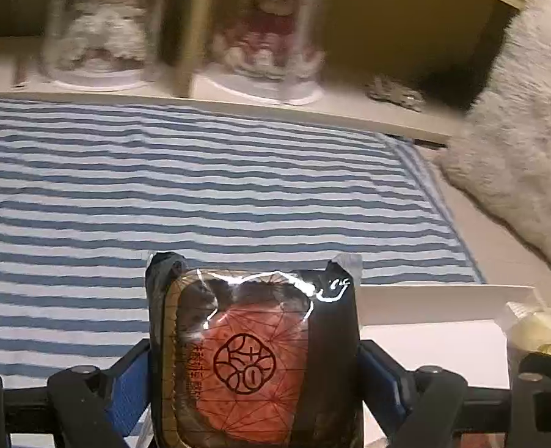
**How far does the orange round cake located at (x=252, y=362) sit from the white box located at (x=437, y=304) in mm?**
It's about 333 mm.

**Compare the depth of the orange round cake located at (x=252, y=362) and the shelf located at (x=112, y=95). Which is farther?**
the shelf

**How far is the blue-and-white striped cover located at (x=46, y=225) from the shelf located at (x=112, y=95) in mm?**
Around 242 mm.

